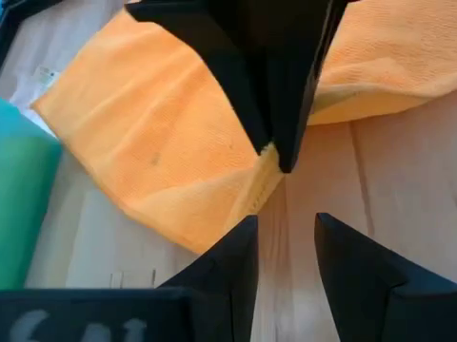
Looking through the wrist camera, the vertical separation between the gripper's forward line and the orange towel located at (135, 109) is 1.8 centimeters up.
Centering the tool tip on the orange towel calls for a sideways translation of 11.2 centimeters to the left.
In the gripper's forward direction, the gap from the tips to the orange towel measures 16.5 centimeters.
